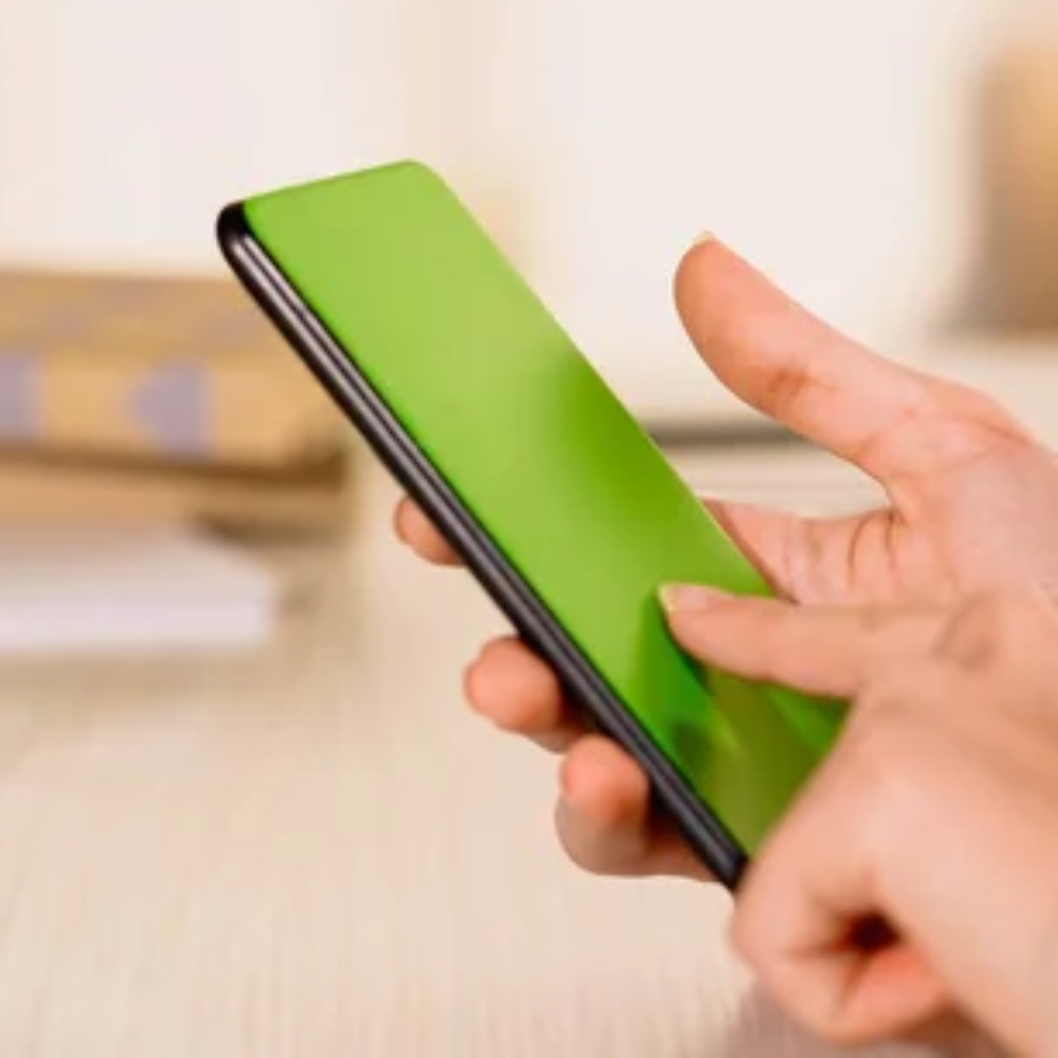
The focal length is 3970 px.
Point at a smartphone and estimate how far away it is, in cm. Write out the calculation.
Pixel: (529, 480)
Edges: (301, 184), (784, 811)
Span in the image = √((784 - 301)² + (811 - 184)²) = 791 px
Actual span ≈ 13.6 cm
Distance = focal length · actual span / span in the image = 3970 · 13.6 / 791 = 68.3 cm
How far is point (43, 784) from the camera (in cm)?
84.9
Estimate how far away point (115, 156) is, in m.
1.50
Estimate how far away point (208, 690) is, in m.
0.92
